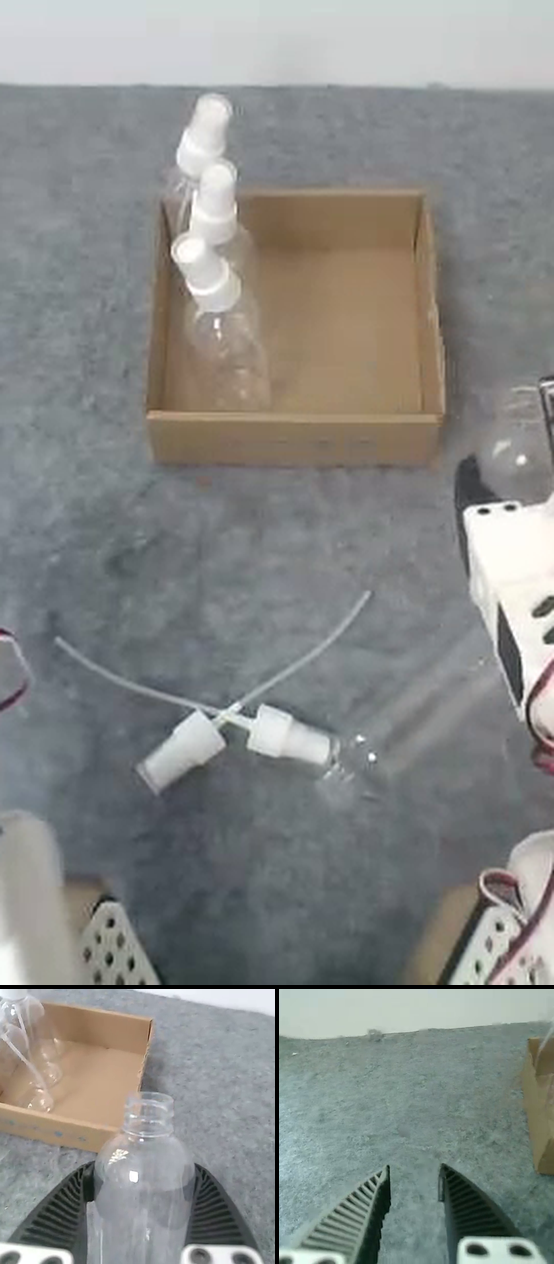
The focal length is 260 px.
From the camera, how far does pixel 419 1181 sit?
24.8 cm

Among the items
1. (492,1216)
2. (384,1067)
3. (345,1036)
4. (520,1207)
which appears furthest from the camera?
(345,1036)

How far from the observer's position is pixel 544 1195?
214 millimetres

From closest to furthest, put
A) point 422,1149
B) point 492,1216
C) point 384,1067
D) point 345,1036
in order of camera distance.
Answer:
point 492,1216, point 422,1149, point 384,1067, point 345,1036

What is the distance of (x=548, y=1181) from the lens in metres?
0.221

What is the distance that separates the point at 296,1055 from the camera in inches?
18.48

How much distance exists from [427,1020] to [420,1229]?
0.392m

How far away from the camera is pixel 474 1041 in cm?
42.1

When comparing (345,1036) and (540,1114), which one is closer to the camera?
(540,1114)

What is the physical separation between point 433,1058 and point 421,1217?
25.1 centimetres

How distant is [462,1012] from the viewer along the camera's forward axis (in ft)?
1.511

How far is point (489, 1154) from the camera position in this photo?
24.8 centimetres

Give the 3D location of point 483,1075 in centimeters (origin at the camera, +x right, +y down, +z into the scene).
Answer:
(8.7, -6.6, 33.8)

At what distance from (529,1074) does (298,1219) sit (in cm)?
27.6

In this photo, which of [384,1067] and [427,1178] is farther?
[384,1067]

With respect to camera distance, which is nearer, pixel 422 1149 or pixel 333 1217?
pixel 333 1217

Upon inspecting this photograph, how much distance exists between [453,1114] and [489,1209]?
20.5 centimetres

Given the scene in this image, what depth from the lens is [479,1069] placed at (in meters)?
0.352

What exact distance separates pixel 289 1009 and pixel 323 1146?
0.378m

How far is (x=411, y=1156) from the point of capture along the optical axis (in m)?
0.268

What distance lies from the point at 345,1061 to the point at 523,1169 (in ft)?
1.056

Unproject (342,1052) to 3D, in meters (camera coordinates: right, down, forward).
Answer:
(-0.129, -0.129, 0.452)

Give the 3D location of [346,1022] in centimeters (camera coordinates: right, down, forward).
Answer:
(-14.1, -21.0, 52.8)
